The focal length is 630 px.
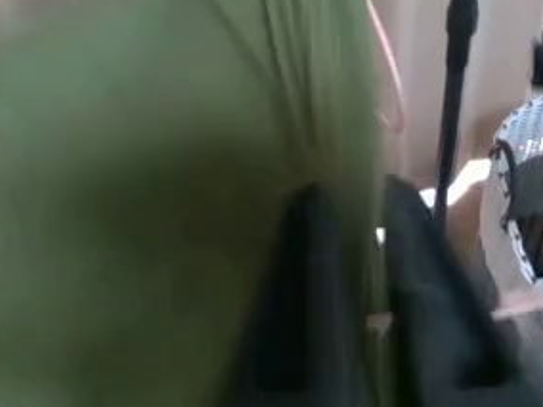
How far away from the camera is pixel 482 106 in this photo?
1.331 m

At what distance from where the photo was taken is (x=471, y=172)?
1491mm

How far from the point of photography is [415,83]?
1181 mm

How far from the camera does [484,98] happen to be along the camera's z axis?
1.315m

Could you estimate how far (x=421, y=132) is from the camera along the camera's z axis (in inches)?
50.92

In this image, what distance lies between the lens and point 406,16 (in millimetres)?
1063
